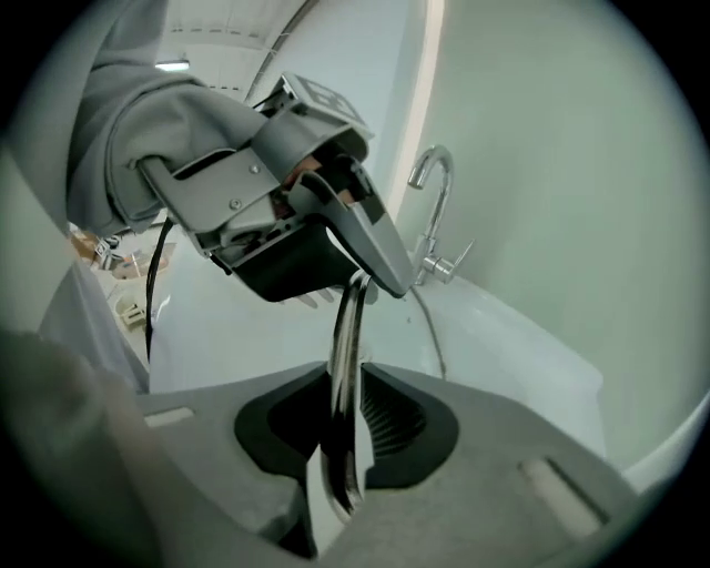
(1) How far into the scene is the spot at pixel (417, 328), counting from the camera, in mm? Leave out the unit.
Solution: 319
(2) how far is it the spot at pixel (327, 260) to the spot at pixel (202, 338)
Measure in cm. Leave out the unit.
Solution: 33.3
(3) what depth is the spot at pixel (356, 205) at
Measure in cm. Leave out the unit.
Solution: 10.8
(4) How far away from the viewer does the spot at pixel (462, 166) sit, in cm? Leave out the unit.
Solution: 38.5
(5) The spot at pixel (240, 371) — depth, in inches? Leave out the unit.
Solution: 9.6
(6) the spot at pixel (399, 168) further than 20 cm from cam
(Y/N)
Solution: Y
